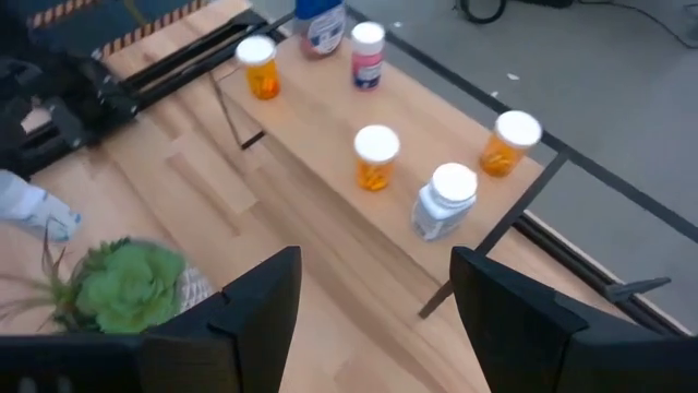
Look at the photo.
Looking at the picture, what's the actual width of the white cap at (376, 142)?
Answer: 0.044 m.
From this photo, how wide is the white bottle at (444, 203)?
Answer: 0.047 m.
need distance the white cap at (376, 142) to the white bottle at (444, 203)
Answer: 0.092 m.
